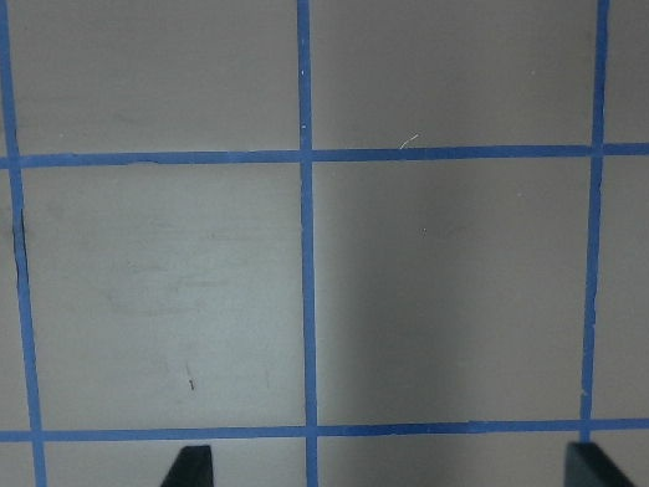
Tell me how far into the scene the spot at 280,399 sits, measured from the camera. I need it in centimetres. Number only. 49.9
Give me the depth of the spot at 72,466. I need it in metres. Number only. 0.511
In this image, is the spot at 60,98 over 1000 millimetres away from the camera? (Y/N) N.
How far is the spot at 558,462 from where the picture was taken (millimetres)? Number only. 500
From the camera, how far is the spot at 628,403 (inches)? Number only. 19.4
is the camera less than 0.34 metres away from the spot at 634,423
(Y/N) N.
